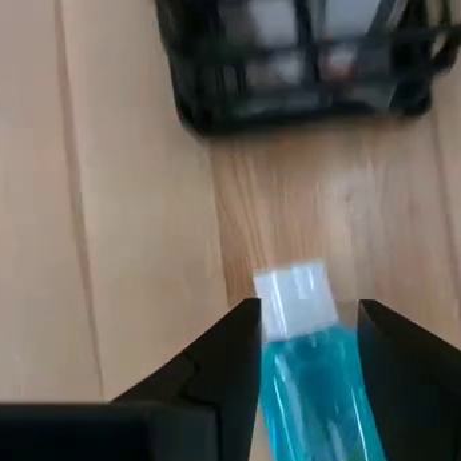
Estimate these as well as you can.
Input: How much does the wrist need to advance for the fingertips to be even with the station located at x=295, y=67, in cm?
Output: 4 centimetres.
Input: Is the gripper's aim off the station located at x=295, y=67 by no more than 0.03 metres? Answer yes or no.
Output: No.
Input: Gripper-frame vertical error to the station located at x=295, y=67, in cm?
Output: Up: 6 centimetres.
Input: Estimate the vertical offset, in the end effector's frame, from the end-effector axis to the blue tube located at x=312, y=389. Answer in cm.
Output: Down: 4 centimetres.
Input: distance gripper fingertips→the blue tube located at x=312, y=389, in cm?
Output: 4 centimetres.
